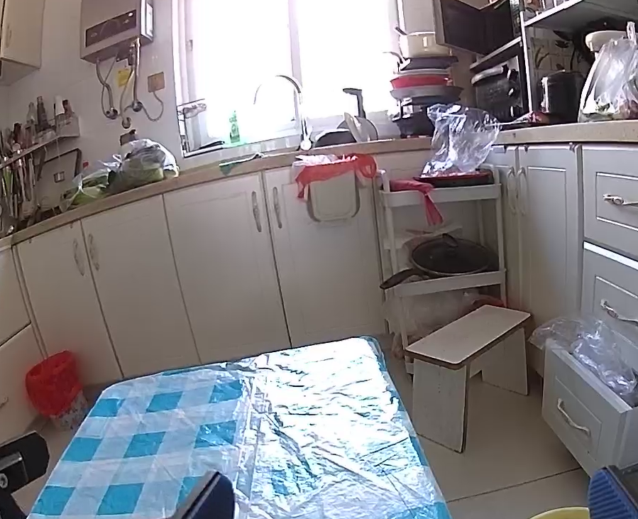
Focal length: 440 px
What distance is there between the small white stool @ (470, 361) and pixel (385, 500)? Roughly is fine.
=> approximately 26 inches
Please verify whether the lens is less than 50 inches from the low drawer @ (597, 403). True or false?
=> true
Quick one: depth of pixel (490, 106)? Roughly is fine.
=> approximately 66 inches
